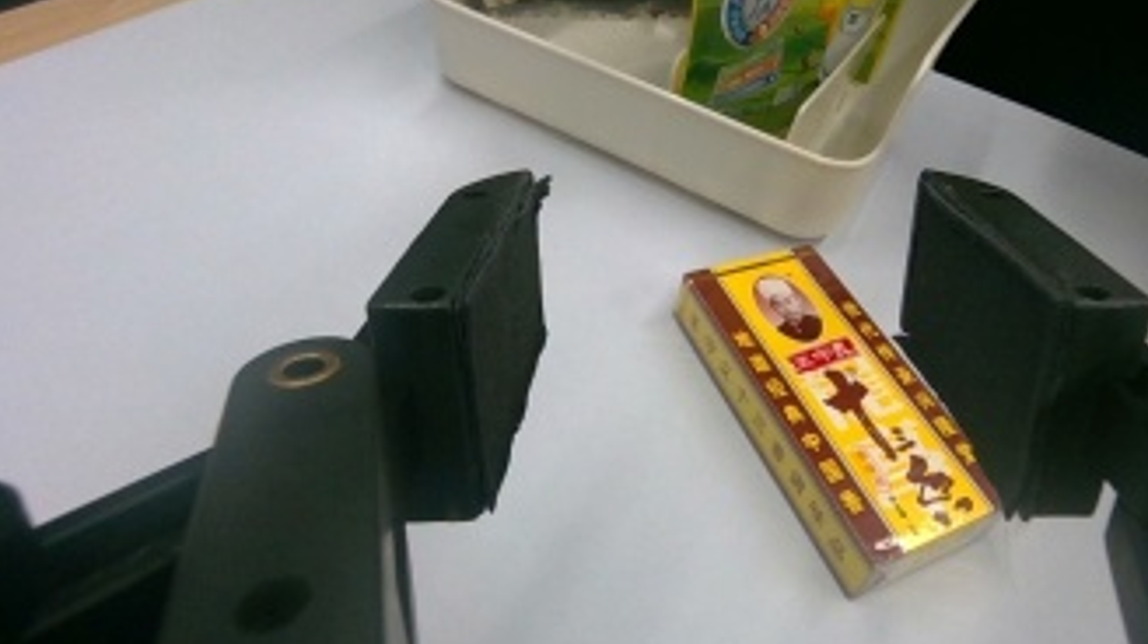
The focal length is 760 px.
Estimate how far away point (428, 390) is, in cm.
8.0
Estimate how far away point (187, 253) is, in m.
0.273
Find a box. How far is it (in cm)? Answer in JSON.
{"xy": [834, 414], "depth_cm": 24.7}
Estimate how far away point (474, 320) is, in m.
0.080
